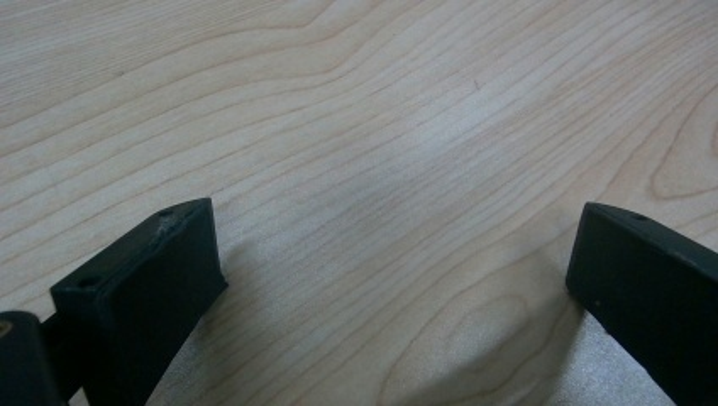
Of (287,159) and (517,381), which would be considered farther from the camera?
(287,159)

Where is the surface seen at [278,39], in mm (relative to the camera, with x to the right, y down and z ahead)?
(-30, -60, 134)

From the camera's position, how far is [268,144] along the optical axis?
0.377 ft

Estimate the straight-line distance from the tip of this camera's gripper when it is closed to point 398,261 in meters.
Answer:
0.016

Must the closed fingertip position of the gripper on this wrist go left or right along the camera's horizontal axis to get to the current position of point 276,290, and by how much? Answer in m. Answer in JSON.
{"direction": "left", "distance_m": 0.031}

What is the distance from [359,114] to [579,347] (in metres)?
0.090

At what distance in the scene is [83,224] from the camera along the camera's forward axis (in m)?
0.104

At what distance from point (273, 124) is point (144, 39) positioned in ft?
0.211

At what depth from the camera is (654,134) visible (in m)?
0.117

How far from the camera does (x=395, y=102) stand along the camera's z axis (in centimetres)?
12.2

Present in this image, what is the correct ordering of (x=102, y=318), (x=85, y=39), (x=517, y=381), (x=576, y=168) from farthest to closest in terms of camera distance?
1. (x=85, y=39)
2. (x=576, y=168)
3. (x=517, y=381)
4. (x=102, y=318)

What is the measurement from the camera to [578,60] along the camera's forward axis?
130 millimetres

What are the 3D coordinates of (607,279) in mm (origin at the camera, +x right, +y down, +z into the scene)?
(52, 16, 76)

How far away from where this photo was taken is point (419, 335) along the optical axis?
91 mm

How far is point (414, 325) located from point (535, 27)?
11.9 centimetres

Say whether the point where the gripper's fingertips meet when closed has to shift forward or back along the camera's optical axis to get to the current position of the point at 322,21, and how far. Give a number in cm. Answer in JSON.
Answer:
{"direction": "forward", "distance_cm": 2.5}

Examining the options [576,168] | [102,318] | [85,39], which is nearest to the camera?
[102,318]

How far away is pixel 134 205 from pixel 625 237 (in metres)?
0.123

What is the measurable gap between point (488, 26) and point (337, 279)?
11.0 centimetres

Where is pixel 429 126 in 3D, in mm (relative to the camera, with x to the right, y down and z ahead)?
(23, -25, 118)

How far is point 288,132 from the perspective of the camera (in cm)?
11.7

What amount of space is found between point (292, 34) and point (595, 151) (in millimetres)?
111

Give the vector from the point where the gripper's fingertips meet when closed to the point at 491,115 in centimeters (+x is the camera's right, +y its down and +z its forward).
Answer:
(3.4, -3.6, 0.6)

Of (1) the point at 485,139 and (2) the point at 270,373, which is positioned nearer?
(2) the point at 270,373

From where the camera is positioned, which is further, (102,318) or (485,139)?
(485,139)

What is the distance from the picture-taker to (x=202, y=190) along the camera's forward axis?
0.108 metres

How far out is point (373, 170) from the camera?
0.111 m
